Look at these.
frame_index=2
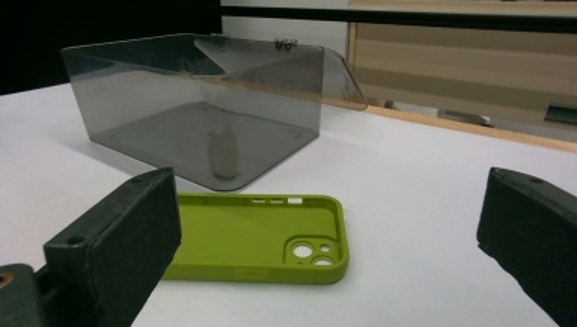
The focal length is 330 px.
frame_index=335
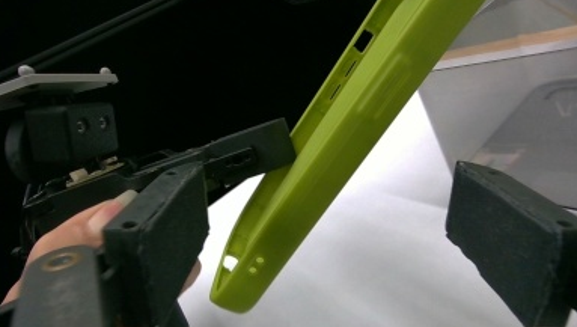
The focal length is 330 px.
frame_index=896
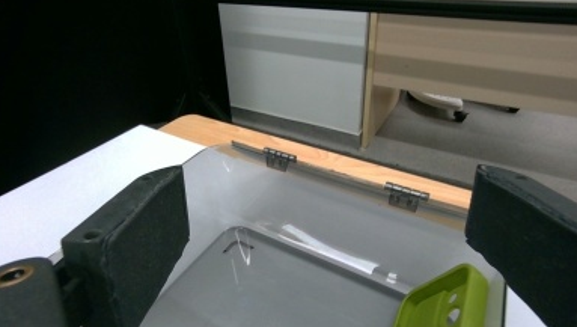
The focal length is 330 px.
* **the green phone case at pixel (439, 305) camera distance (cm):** 22
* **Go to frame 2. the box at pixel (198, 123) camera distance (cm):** 25
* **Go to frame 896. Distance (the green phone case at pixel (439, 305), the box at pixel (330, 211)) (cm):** 10
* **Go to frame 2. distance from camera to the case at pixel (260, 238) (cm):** 22
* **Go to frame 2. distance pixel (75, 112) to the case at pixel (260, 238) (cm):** 39
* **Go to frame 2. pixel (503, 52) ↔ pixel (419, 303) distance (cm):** 130
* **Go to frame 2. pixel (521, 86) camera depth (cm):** 116
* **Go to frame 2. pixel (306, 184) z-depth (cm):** 29
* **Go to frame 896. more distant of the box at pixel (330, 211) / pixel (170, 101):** pixel (170, 101)
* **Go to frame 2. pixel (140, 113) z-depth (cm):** 29
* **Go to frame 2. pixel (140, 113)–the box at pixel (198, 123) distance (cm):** 7
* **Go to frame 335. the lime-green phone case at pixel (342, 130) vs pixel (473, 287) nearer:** lime-green phone case at pixel (342, 130)
